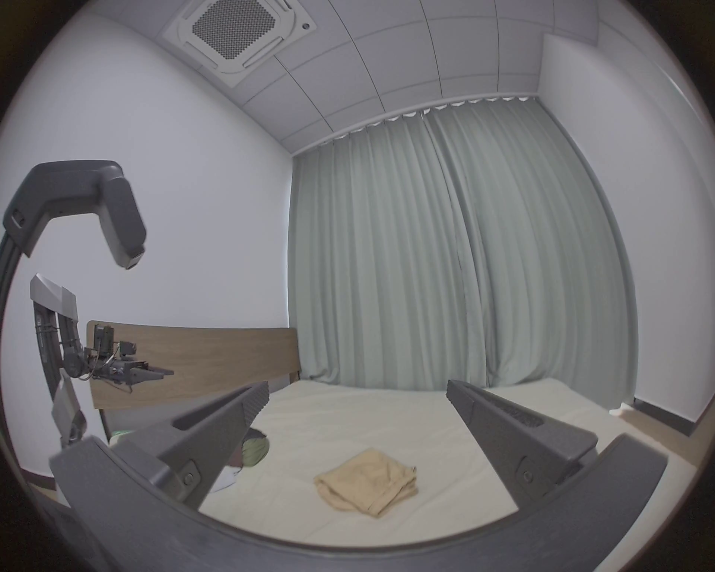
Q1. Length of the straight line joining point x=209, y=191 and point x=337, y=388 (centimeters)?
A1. 176.4

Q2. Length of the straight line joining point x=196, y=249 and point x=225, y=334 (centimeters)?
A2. 58.7

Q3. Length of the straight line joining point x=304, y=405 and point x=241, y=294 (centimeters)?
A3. 90.2

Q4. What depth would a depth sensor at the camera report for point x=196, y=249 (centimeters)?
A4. 102.1

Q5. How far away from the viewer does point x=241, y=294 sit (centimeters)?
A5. 131.7

